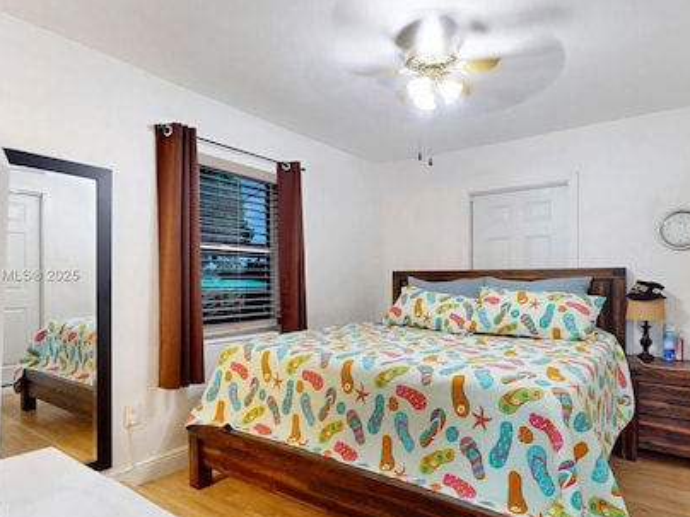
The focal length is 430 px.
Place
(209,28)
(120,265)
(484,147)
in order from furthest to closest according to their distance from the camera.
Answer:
(484,147) → (120,265) → (209,28)

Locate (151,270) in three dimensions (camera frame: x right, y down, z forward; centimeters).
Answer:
(-109, 8, 265)

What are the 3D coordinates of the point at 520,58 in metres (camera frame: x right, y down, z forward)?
(0.93, -1.04, 2.16)

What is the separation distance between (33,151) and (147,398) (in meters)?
1.39

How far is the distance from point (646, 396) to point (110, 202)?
3292 mm

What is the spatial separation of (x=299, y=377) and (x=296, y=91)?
1738 mm

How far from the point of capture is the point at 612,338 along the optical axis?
8.24 ft

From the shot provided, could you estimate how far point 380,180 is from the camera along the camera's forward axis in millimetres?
4326

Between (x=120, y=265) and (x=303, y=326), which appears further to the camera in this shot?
(x=303, y=326)

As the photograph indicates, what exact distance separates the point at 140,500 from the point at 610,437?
2056 mm

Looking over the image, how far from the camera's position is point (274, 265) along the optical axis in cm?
345

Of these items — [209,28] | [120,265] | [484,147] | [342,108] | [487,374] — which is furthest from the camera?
[484,147]

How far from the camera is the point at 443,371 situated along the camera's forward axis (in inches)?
67.0

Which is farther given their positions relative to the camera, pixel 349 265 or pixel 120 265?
pixel 349 265

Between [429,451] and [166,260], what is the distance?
1.82 m

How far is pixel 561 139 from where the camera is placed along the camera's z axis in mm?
3163

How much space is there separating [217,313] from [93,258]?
35.1 inches

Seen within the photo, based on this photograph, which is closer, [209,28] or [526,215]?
[209,28]

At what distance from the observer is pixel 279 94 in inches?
111

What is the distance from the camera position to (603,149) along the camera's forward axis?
296 centimetres

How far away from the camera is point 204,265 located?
119 inches

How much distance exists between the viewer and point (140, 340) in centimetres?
259

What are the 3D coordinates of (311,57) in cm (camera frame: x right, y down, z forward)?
(-15, -105, 232)
